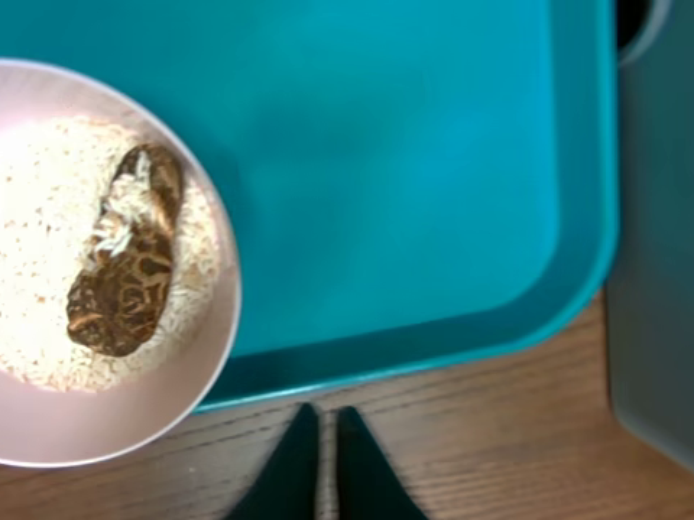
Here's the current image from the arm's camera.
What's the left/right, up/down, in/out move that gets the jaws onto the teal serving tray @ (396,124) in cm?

Travel 2.6 cm to the right, 4.1 cm up and 11.1 cm forward.

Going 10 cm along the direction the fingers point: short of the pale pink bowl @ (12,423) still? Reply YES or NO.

NO

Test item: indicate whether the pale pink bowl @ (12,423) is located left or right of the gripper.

Left, I think.

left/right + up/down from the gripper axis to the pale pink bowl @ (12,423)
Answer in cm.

Aligning the claw with the pale pink bowl @ (12,423) in the gripper frame takes 10.4 cm to the left and 4.3 cm down.

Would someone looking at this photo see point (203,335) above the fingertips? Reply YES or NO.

YES.

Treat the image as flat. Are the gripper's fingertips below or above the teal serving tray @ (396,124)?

In the image, the gripper's fingertips are below the teal serving tray @ (396,124).

